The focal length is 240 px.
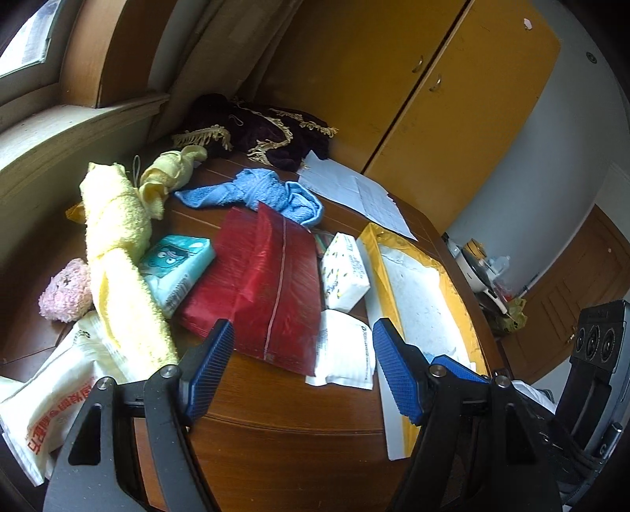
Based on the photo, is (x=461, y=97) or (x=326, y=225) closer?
(x=326, y=225)

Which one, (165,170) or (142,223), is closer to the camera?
(142,223)

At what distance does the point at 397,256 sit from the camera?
36.7 cm

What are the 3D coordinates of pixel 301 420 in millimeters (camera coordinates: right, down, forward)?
(-1, 119, 151)

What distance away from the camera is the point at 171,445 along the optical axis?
1.60 inches

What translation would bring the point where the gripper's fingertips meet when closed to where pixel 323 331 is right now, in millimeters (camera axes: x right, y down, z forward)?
(19, 31, 83)

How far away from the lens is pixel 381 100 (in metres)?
0.554

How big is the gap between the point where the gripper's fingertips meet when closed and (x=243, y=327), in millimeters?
45

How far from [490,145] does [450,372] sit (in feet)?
2.903

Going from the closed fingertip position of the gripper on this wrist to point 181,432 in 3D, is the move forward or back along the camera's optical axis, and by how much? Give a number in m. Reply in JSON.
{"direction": "back", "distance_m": 0.084}

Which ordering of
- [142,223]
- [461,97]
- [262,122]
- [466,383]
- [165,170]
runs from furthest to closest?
[461,97] → [262,122] → [165,170] → [142,223] → [466,383]

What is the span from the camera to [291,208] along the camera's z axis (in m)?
0.311

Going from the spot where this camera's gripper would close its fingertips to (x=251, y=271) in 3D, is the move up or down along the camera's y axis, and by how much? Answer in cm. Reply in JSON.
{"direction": "up", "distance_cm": 2.5}

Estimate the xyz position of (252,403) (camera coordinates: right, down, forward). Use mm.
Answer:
(-35, 101, 146)

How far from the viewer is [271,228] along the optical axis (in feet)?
0.727

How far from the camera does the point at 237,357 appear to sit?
0.546ft

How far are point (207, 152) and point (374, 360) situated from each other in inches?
15.08

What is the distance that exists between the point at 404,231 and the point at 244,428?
1.670 feet

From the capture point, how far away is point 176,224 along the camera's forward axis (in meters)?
0.230

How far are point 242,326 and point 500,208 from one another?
74.60 inches

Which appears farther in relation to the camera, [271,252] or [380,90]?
[380,90]

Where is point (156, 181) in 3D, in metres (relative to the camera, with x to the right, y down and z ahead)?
(-0.153, -0.081, 0.213)

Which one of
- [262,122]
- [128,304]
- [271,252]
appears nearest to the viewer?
[128,304]

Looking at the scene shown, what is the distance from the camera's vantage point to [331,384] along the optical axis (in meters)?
0.183

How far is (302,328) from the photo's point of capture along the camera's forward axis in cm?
18.5

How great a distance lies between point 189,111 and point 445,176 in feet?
2.499

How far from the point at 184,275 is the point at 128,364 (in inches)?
2.92
